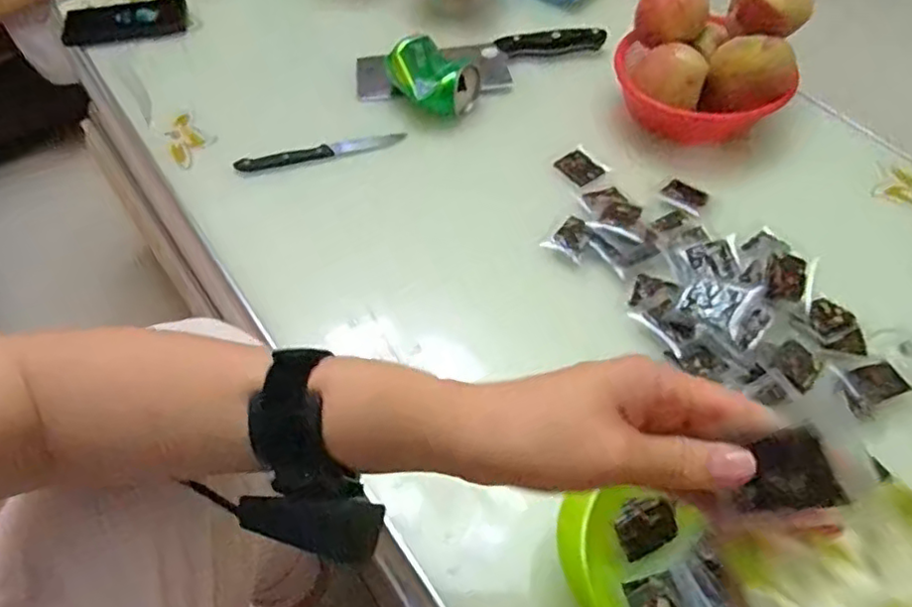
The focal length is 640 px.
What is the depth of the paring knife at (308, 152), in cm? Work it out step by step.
Edges: (233, 168), (405, 137)
Actual size across the view ≈ 19.4 cm
Size in pixels = √((405 - 233)² + (168 - 137)²) = 175 px
Distance = focal length × actual size / size in pixels = 640 × 19.4 / 175 = 70.9 cm
